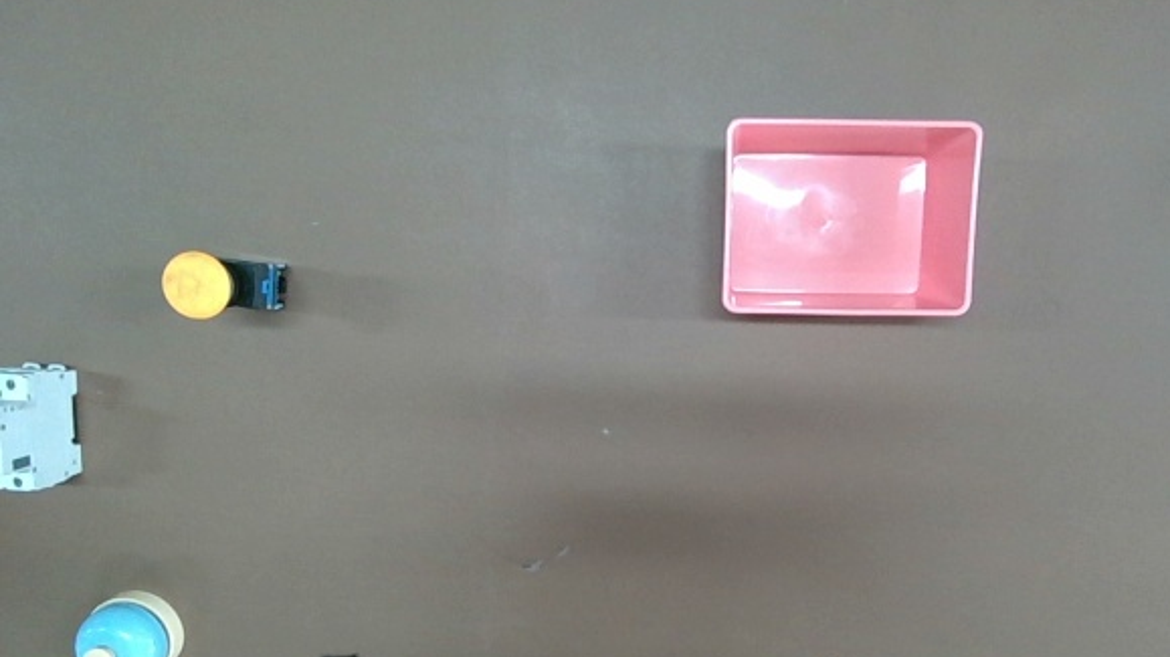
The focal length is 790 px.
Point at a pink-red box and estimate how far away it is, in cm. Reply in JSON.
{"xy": [853, 126], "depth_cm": 44.7}
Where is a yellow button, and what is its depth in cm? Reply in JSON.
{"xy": [201, 284], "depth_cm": 44.7}
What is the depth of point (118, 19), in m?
0.497
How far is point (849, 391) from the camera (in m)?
0.533
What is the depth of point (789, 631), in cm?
56.2
